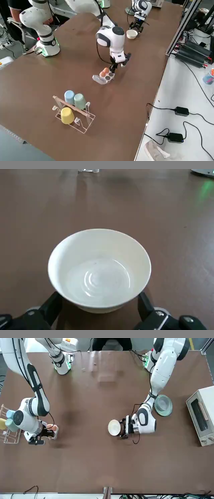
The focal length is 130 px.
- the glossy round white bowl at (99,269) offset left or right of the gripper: left 0.4cm
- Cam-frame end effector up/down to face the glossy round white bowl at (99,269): up
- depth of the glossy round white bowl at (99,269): 19.1cm
